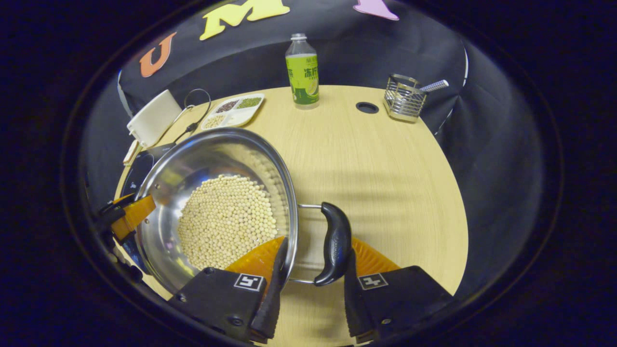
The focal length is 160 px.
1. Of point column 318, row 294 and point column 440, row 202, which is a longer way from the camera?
point column 440, row 202
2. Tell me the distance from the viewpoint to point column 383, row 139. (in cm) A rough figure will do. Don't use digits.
twenty-seven centimetres
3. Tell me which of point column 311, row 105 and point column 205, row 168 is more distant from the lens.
point column 311, row 105
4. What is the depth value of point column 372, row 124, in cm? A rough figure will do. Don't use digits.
twenty-nine centimetres
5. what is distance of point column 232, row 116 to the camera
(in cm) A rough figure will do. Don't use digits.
thirty-two centimetres
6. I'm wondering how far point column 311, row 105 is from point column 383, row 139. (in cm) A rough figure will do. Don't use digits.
eighteen centimetres
